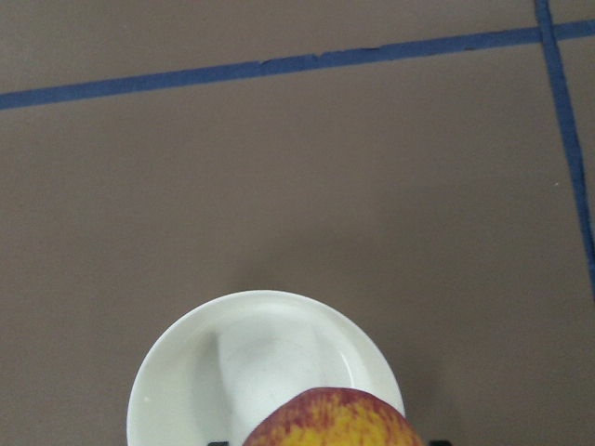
Q: Checking: how far is the apple @ (335, 421) from the bowl @ (233, 363)?
A: About 99 millimeters.
Q: Guess how far the apple @ (335, 421) is from the lens.
A: It's 148 millimeters away.
Q: Looking at this photo, what's the depth of the bowl @ (233, 363)?
A: Approximately 235 millimeters.
Q: Find the distance between the spot at (19, 383) and the camera.
A: Approximately 245 millimeters.
Q: Could you estimate how far the spot at (375, 150) is from the camera?
A: About 251 millimeters.
Q: How far away does the spot at (16, 376) sit from the point where this was shot?
A: The spot at (16, 376) sits about 245 millimeters away.
